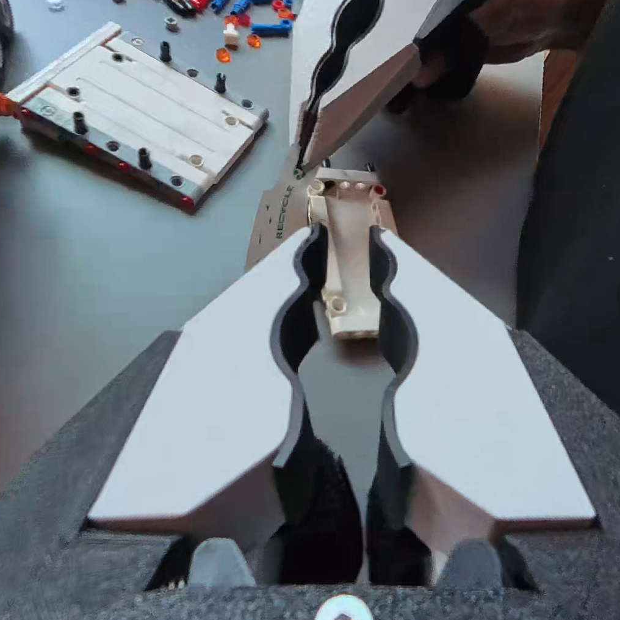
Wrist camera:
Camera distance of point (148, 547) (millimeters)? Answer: Roughly 64 mm.
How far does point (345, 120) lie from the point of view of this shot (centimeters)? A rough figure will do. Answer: Looks like 19 cm.
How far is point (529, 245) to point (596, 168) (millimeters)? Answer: 52 mm
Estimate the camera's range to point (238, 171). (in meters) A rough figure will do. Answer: 0.25 m or so.
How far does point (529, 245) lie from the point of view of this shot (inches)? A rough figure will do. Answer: Depth: 9 in.
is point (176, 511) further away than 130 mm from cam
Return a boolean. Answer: false
